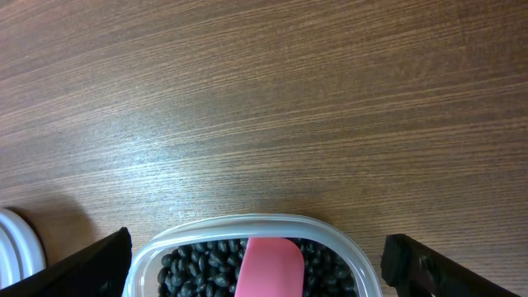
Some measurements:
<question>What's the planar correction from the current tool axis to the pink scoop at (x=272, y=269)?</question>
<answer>6 mm right, 51 mm down</answer>
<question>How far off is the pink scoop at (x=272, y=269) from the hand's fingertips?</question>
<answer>approx 62 mm</answer>
